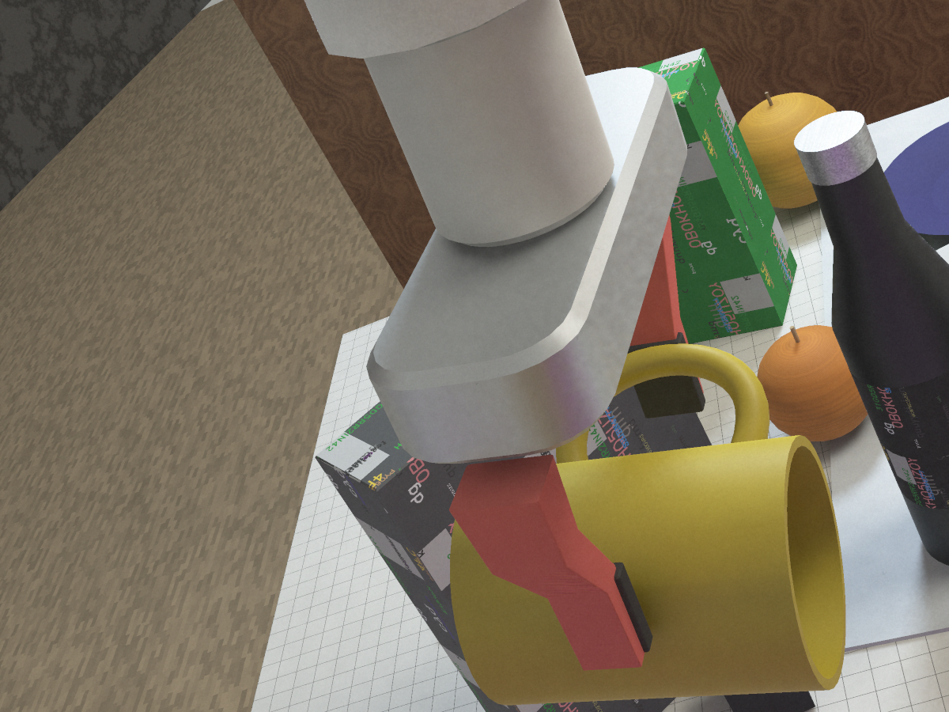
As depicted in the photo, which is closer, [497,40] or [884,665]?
[497,40]

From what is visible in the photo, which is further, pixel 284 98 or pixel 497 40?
pixel 284 98

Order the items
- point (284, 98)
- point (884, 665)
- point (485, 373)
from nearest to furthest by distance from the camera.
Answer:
point (485, 373) < point (884, 665) < point (284, 98)

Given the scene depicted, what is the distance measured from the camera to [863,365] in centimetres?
66.2

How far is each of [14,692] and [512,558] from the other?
2193mm

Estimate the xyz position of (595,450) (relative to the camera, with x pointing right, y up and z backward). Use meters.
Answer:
(0.055, -0.043, -0.676)

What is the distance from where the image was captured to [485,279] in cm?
35.9

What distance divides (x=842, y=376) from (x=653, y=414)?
348mm

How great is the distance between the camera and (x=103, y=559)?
2.568 m

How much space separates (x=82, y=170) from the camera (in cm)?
454.6

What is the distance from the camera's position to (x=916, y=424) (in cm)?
66.7

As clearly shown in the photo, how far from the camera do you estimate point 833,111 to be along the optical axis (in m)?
1.018

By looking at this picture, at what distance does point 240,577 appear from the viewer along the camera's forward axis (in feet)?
7.632

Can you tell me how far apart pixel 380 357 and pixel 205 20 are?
17.220ft

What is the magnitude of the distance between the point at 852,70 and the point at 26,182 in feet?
12.600

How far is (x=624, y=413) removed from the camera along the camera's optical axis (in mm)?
681

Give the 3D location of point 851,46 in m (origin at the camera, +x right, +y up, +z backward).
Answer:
(0.324, 0.267, -1.285)
